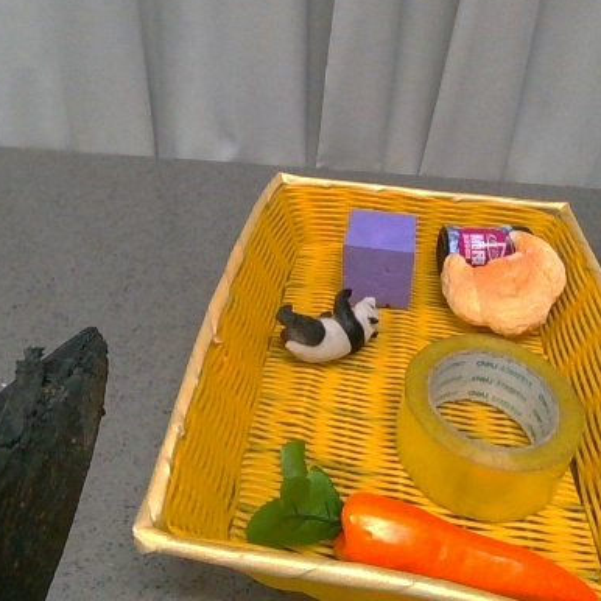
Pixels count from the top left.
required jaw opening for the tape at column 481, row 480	10.2 cm
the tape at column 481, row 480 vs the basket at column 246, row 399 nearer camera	The tape
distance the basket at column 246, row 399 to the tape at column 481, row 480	15.7 cm
